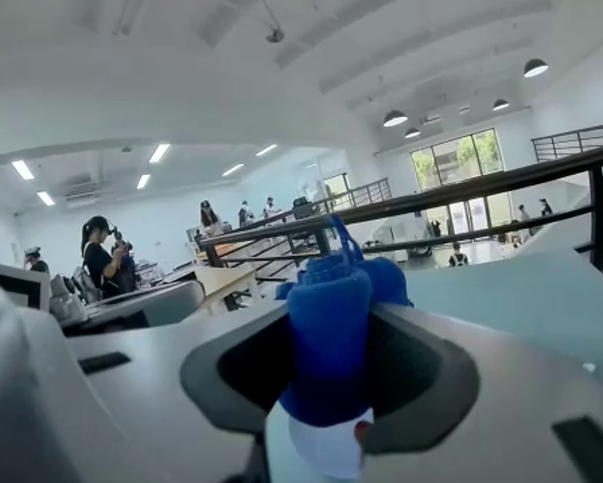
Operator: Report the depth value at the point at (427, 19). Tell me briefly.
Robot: 1.82 meters, roughly.
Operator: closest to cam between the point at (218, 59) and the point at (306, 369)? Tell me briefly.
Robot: The point at (306, 369) is in front.
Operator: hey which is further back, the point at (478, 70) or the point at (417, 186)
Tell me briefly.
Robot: The more distant is the point at (417, 186).
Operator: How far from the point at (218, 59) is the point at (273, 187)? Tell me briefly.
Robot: 4.10 meters
